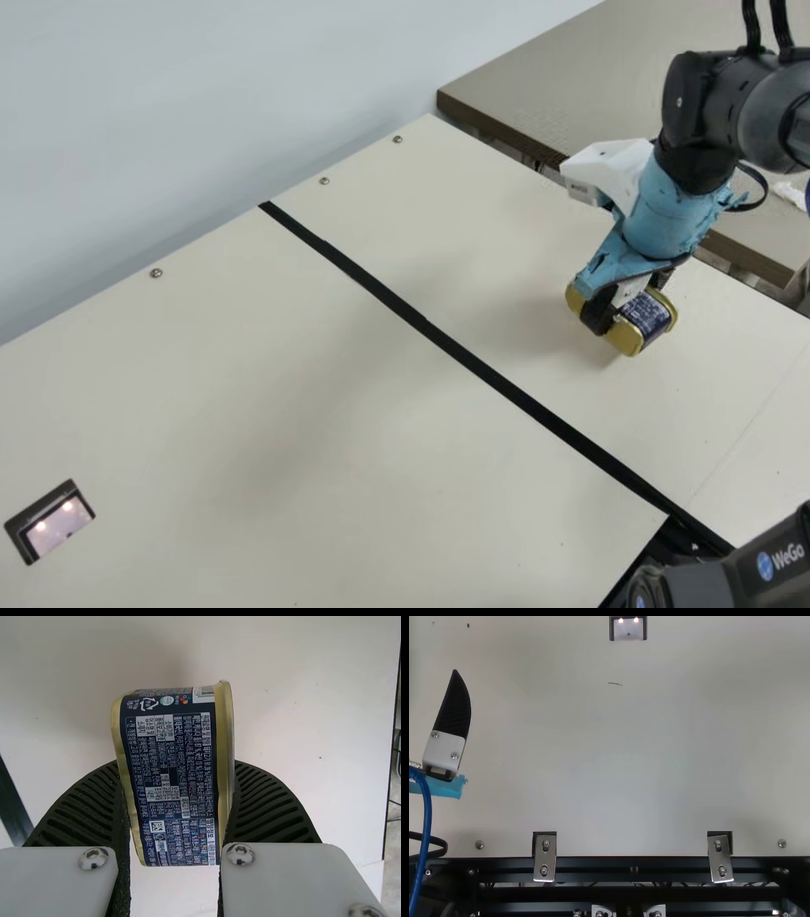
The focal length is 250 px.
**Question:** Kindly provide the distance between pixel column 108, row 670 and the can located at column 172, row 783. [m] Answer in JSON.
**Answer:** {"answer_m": 0.107}

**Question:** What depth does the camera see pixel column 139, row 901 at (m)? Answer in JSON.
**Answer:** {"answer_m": 0.226}

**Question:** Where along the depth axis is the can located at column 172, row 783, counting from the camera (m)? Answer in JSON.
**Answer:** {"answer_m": 0.099}

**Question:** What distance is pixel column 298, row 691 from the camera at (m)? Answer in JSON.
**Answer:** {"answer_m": 0.187}

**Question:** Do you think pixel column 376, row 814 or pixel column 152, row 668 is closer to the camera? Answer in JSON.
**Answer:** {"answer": "pixel column 152, row 668"}

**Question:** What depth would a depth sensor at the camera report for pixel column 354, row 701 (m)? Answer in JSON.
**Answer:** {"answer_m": 0.196}

